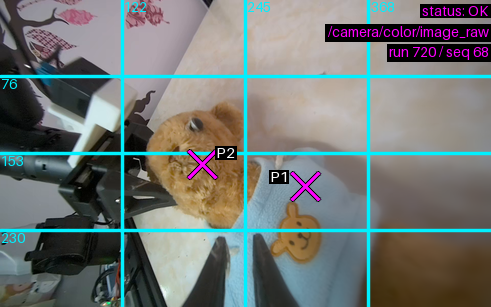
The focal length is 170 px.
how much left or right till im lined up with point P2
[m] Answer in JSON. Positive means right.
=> {"right_m": -0.030}
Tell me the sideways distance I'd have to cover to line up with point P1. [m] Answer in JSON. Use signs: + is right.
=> {"right_m": 0.054}
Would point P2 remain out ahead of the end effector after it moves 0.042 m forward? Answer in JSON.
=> {"estimate": true}
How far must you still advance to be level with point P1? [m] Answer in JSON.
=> {"estimate_m": 0.044}
